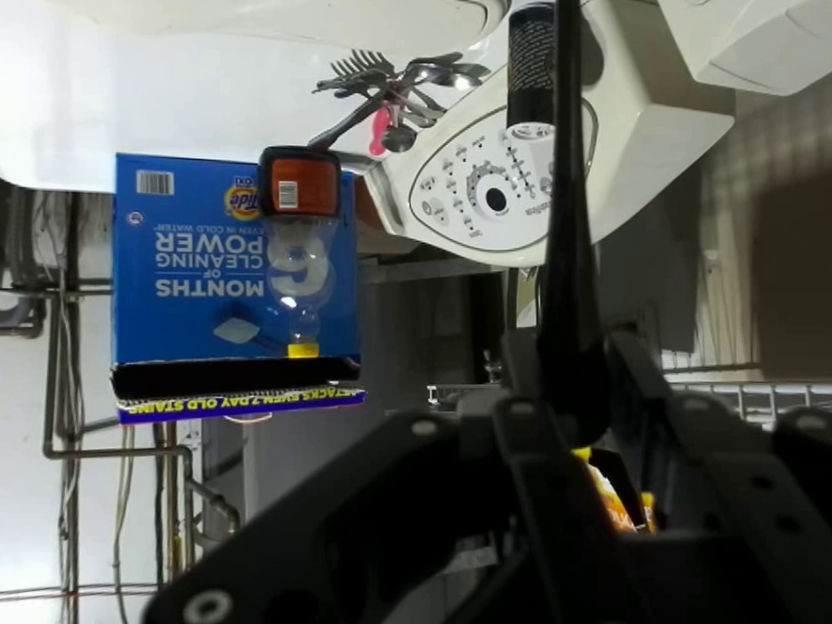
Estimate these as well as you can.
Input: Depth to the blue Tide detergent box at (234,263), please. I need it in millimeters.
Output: 858 millimeters
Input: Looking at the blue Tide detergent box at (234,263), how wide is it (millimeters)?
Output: 289 millimeters
